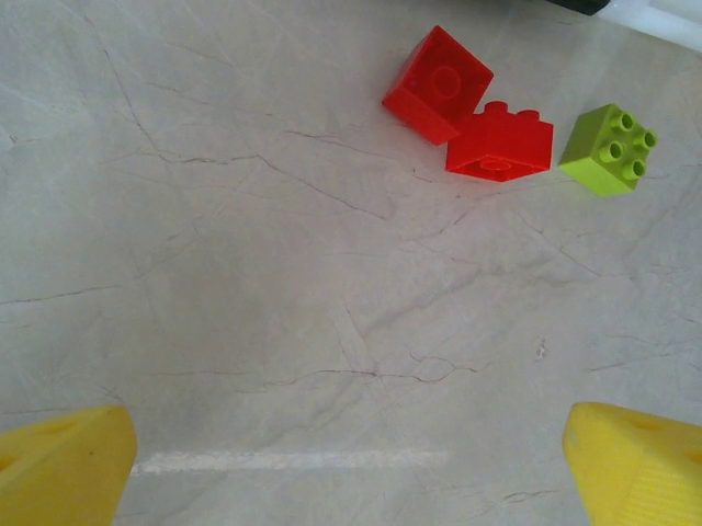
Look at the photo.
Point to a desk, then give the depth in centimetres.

<274, 308>, 17.3 cm

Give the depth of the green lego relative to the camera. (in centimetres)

about 19.4 cm

